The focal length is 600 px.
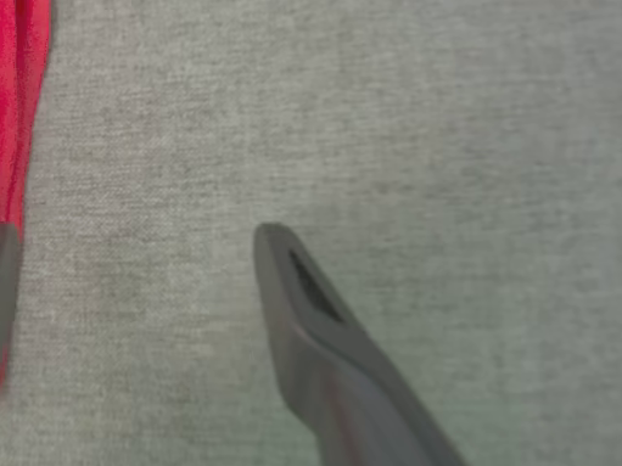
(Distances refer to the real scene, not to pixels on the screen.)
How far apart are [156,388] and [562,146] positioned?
0.341 feet

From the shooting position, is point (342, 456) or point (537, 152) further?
point (537, 152)

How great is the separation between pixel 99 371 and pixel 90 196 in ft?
0.136

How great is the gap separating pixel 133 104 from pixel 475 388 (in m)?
0.099

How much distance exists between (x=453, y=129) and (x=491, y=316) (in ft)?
0.136

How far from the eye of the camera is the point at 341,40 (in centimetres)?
14.6

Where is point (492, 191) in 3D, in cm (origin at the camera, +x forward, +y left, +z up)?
(14.6, -3.8, 0.9)

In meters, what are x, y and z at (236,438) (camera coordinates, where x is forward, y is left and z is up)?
(0.135, 0.016, -0.046)

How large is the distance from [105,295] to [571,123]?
0.110 metres

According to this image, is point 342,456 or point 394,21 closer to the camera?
point 342,456

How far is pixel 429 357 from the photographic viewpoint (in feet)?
0.461

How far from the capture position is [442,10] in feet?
0.491

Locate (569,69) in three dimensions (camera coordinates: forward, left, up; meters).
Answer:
(0.151, -0.055, 0.037)

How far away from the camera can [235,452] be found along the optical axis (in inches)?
5.30

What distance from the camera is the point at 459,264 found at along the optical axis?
143 millimetres

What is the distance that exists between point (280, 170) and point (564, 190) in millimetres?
60

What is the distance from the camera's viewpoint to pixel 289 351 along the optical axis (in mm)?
87

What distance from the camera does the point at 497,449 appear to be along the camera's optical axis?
0.462ft

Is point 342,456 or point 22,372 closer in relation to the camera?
point 342,456

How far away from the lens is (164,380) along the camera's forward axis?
0.134 meters

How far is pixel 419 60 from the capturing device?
14.7cm
